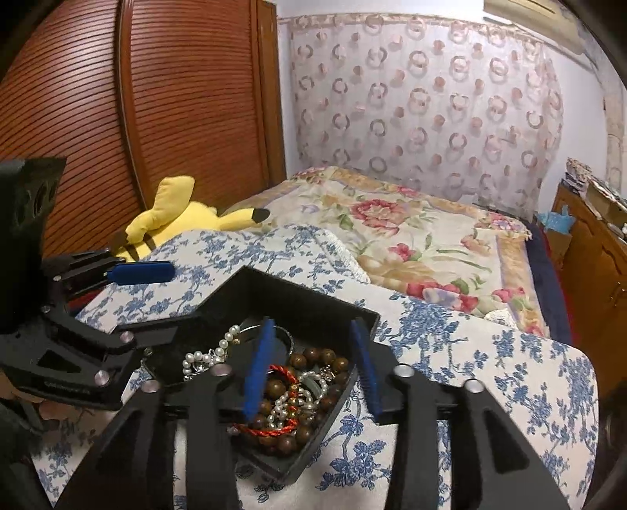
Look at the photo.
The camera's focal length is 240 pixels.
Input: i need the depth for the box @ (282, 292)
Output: 19.8cm
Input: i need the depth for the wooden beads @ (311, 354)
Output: 18.3cm
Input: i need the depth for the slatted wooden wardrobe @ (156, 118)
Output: 61.4cm
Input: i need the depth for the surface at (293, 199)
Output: 105.6cm
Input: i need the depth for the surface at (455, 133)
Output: 137.3cm
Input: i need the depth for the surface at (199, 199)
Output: 93.7cm
